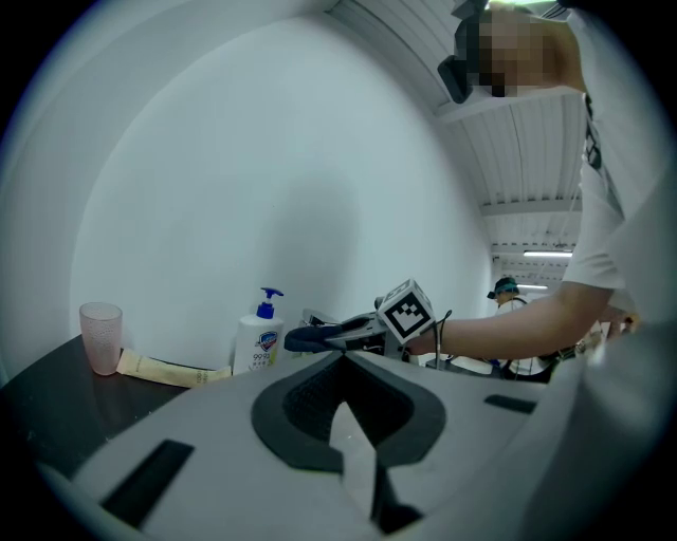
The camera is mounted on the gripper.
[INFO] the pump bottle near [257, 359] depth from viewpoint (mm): 244
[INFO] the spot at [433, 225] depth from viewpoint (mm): 790
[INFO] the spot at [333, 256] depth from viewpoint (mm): 434
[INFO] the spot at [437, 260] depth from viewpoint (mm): 825
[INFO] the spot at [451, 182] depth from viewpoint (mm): 1039
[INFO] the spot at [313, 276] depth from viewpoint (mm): 403
